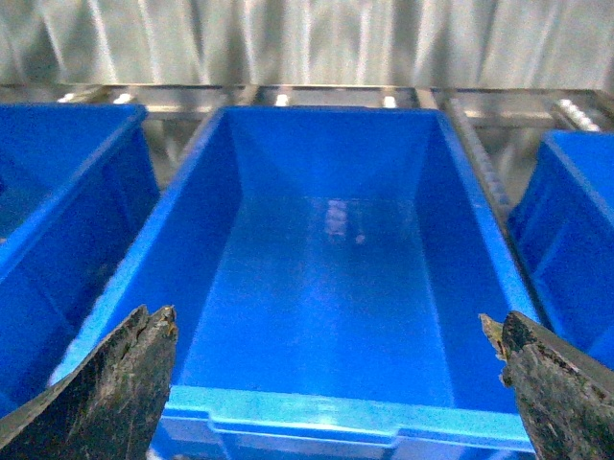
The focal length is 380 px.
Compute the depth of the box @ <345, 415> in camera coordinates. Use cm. 23.0 cm
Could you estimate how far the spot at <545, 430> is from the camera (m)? 0.081 m
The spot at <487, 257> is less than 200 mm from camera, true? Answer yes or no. no
